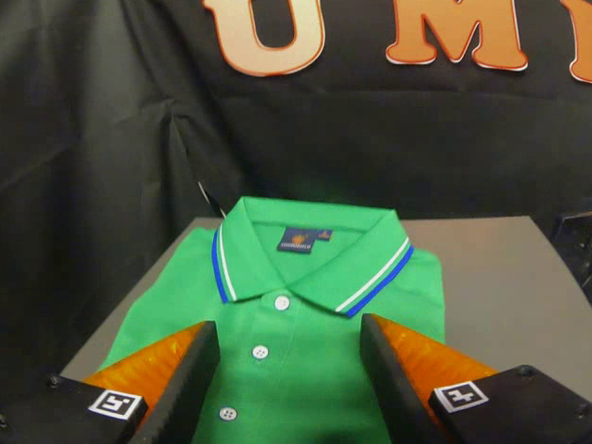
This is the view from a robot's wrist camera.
* **the spot at (x=46, y=242) depth:** 25 in.
* **depth reading for the spot at (x=110, y=106):** 29 in.
* **the grey tabletop at (x=506, y=293) or the spot at (x=75, y=87) in front:** The grey tabletop at (x=506, y=293).
